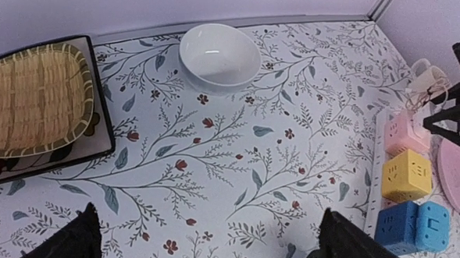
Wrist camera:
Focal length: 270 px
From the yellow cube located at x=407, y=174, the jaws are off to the left as seen in the photo.
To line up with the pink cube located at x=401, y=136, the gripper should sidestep right.
